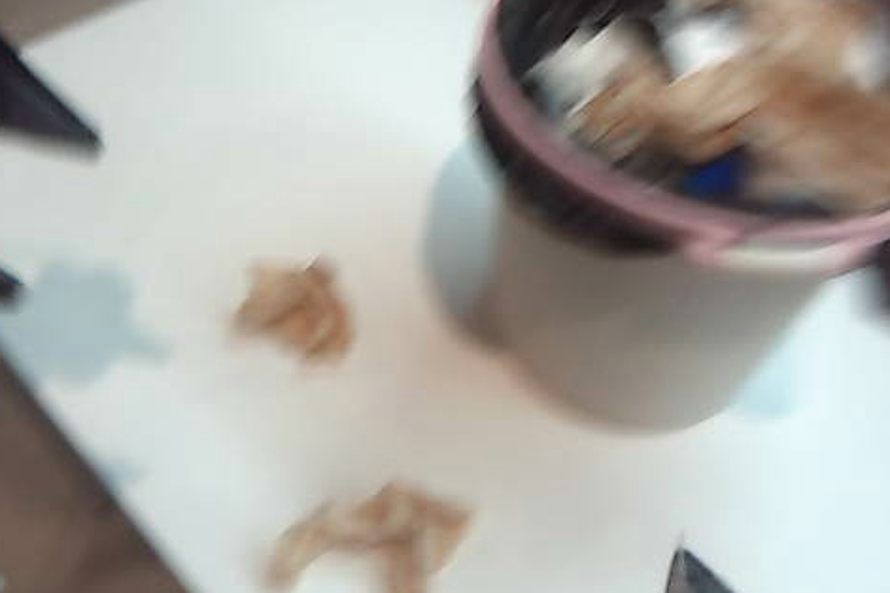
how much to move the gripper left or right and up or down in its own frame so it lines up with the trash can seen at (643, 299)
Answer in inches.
4.9 inches to the right, then 7.4 inches down
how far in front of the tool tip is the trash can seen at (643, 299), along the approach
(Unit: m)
0.300 meters
